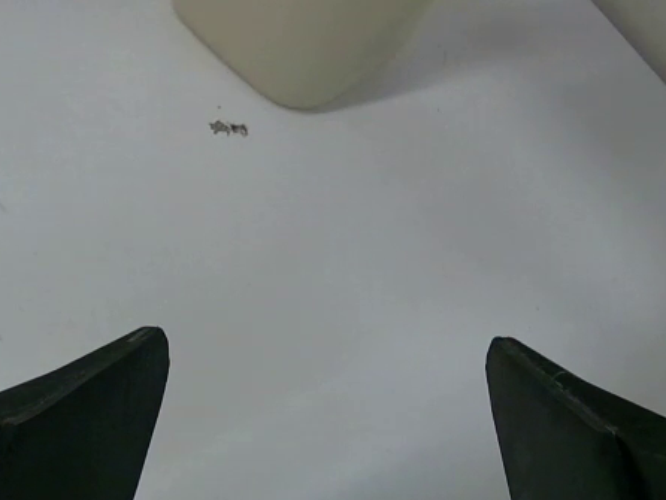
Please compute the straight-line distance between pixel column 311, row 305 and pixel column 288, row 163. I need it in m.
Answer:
approx 0.123 m
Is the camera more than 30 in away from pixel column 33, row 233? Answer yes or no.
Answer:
no
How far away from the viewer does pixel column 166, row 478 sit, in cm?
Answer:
The camera is 33.1 cm from pixel column 166, row 478.
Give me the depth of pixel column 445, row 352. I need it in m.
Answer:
It's about 0.430 m away.
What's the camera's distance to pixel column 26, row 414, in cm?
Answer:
8.9 cm, roughly.
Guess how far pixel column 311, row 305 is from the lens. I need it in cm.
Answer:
About 41.5 cm from the camera.
